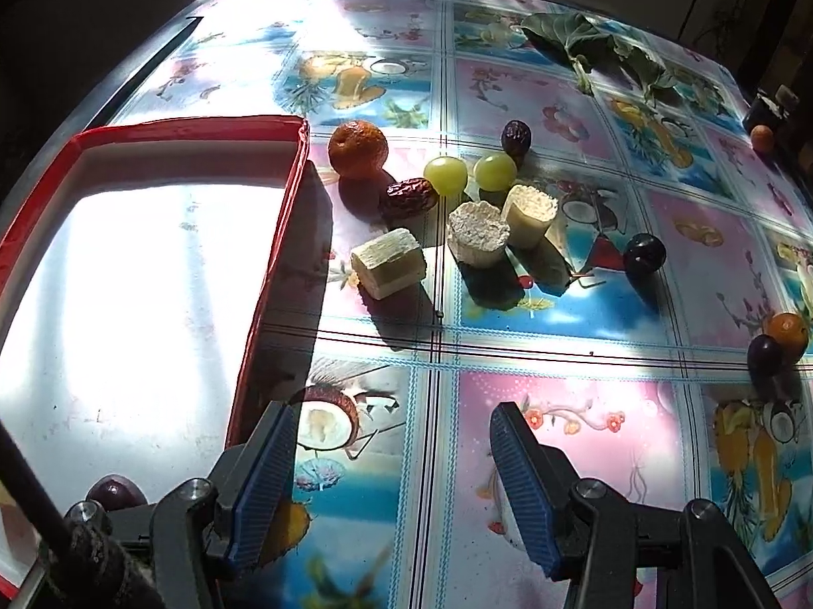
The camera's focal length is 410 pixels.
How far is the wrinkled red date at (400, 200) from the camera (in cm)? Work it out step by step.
Actual size ~ 3.2 cm
Opposite edges: (379, 206), (435, 191)
Size in pixels = sqrt((435 - 379)**2 + (206 - 191)**2) = 58 px
Depth = focal length * actual size / size in pixels = 410 * 3.2 / 58 = 22.6 cm
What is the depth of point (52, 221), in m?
0.218
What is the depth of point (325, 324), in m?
0.194
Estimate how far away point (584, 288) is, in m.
0.211
